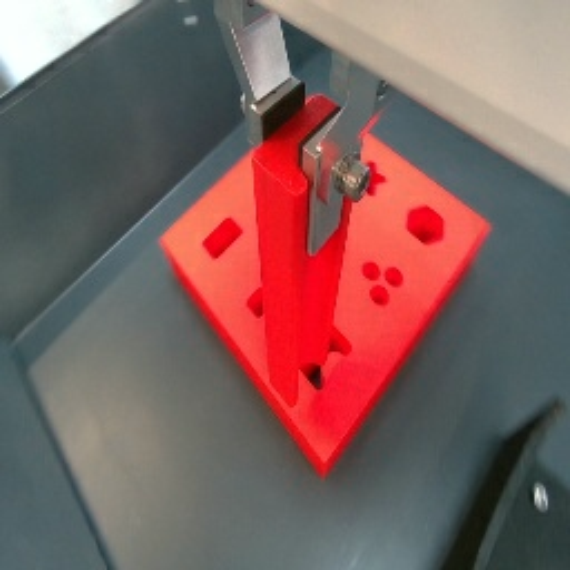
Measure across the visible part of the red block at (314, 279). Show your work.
Real size ~ 23.0 cm
Endpoints: (205, 196), (408, 351)
Size in pixels = sqrt((408 - 205)**2 + (351 - 196)**2) = 255 px
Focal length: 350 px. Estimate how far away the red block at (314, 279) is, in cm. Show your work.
Distance from the camera = focal length * real size / size in pixels = 350 * 23.0 / 255 = 31.6 cm
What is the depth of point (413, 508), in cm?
27.5
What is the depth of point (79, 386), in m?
0.34
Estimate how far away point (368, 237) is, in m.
0.33
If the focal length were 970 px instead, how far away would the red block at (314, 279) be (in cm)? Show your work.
Distance from the camera = focal length * real size / size in pixels = 970 * 23.0 / 255 = 87.5 cm
